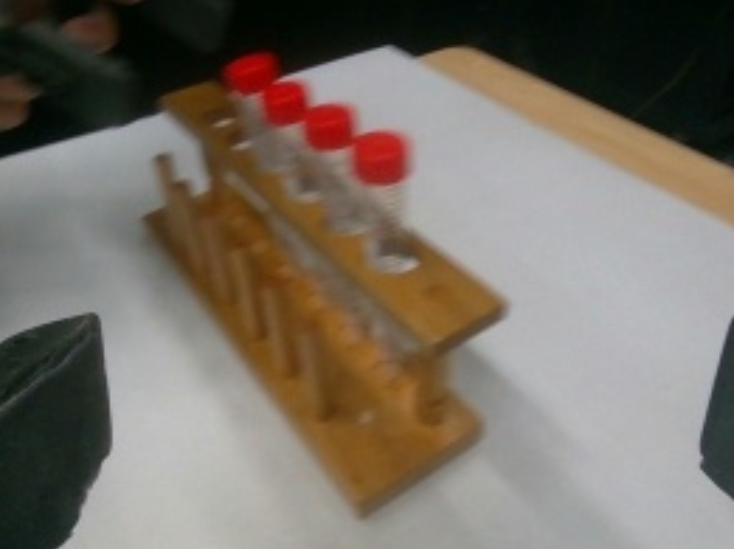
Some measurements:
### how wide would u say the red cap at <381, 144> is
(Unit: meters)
About 0.017 m.

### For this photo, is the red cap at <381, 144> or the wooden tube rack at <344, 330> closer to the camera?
The red cap.

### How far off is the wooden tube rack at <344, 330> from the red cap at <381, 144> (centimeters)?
About 12.1 cm.

